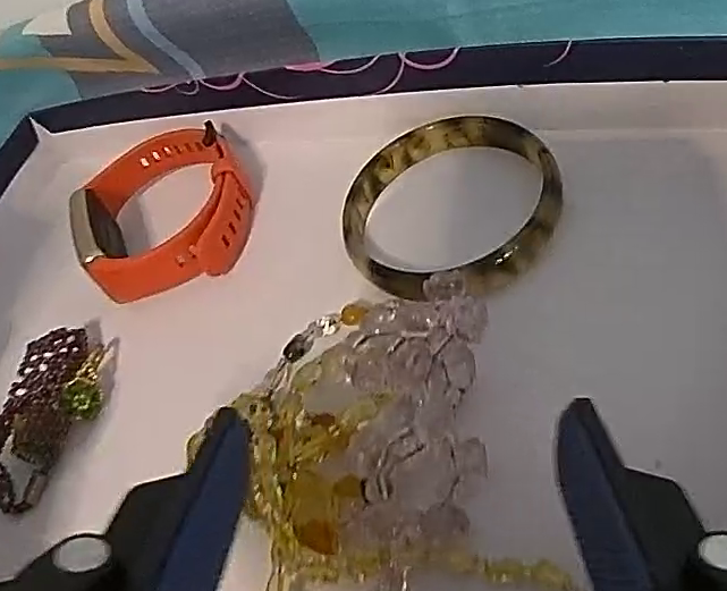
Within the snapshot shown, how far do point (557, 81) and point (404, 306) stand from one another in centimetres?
7.5

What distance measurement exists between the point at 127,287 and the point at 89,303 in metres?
0.030

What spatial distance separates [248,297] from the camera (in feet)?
0.663

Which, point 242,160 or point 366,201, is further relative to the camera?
point 242,160

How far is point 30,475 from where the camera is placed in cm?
19.3

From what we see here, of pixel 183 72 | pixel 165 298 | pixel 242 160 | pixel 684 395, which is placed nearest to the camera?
pixel 684 395

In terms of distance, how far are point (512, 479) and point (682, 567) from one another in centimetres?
6.8

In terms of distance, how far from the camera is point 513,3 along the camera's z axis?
0.219 meters

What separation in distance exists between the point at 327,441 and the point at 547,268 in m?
0.068

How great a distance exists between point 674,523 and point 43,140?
297 mm

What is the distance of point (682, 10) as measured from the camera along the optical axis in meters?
0.195

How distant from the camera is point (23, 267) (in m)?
0.261

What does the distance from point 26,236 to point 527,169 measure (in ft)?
0.679

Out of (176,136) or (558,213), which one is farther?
(176,136)

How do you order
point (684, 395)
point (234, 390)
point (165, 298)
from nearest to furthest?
1. point (684, 395)
2. point (234, 390)
3. point (165, 298)

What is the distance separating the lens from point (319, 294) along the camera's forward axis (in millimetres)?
192

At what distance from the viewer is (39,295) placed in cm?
24.6

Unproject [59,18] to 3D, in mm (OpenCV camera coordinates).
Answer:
(-164, -144, 324)

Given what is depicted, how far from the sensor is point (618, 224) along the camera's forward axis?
0.167 metres

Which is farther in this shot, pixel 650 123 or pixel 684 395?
pixel 650 123

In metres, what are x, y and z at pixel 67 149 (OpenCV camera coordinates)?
(-0.134, -0.064, 0.288)

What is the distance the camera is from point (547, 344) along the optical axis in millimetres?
157

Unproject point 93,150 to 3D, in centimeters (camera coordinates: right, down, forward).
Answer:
(-11.7, -6.1, 28.0)
